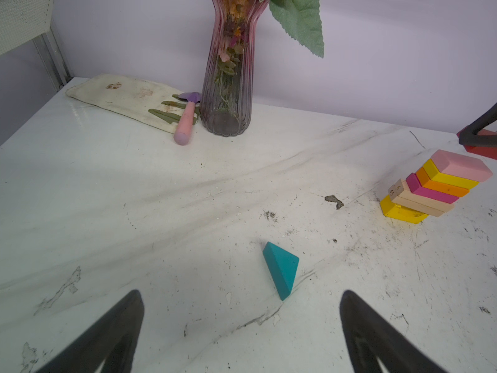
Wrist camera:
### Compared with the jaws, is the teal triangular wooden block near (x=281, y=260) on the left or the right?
right

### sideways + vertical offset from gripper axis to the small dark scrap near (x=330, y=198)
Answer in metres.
0.152 metres right, 0.094 metres down

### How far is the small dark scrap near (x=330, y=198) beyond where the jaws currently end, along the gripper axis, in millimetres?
~245 millimetres

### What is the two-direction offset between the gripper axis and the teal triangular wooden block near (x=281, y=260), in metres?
0.045 metres right, 0.094 metres down

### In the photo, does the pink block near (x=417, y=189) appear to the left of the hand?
no

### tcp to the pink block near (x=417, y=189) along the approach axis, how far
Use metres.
~0.201 metres

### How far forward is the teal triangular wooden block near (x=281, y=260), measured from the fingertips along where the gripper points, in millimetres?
~116 millimetres

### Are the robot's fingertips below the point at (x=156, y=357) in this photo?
no

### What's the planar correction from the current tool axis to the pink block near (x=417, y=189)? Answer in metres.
0.254 metres right, 0.055 metres down

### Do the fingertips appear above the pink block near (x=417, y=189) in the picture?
no

